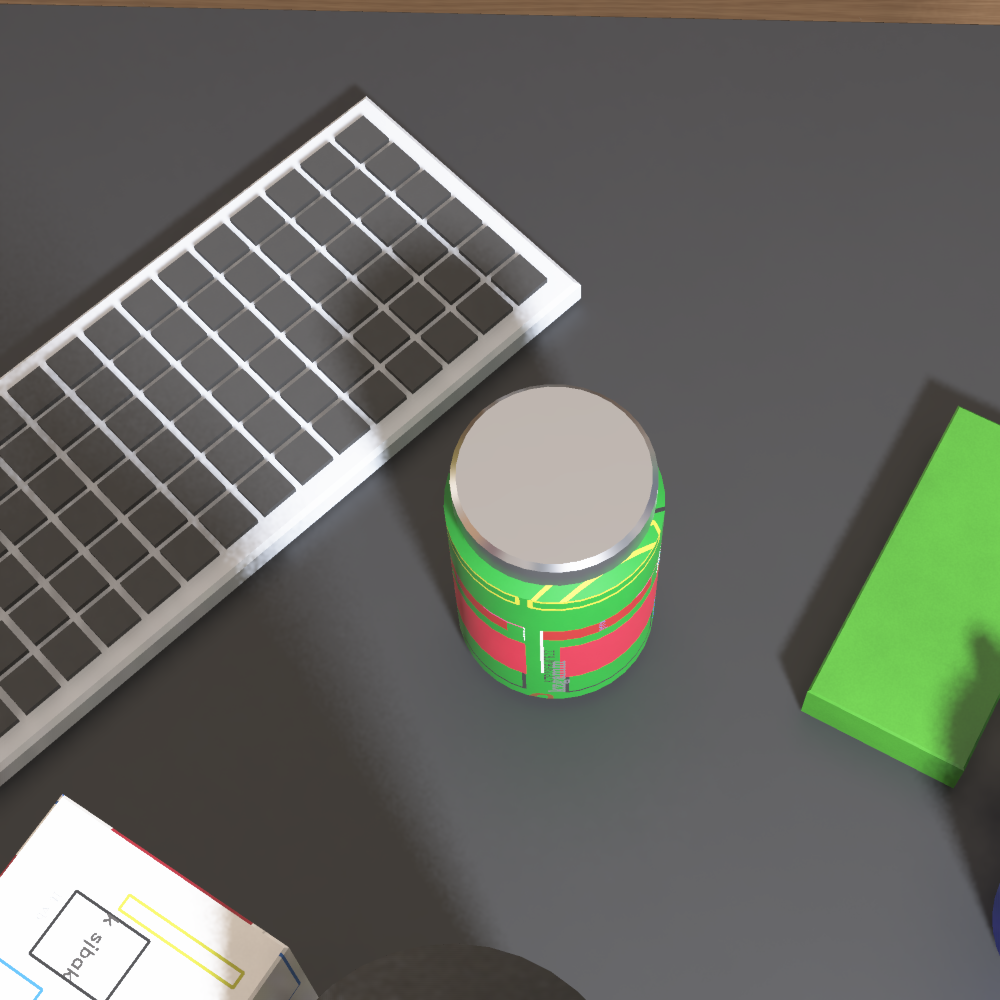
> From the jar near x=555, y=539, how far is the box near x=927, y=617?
16.6 centimetres.
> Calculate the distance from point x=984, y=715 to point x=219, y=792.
27.6 centimetres.
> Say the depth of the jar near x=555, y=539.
61.9 centimetres.
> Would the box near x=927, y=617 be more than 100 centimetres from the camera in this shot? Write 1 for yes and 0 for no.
0
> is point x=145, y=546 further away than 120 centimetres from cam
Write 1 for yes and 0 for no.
0
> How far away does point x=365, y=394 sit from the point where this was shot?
76.0 centimetres.
